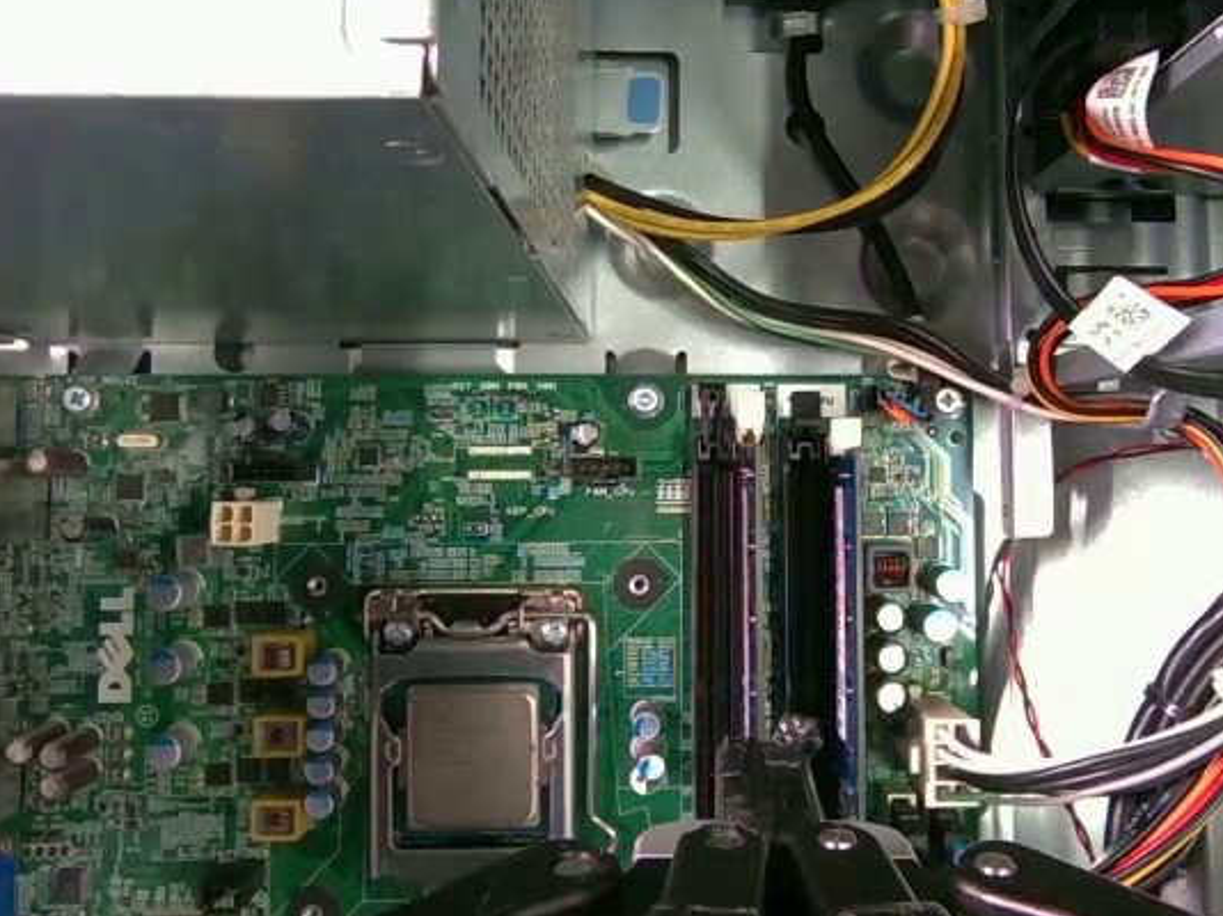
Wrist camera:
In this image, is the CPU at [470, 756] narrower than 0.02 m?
Nope.

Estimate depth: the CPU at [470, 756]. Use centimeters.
20.5

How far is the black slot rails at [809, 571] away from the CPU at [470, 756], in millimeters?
88

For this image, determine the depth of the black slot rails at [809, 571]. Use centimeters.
20.6

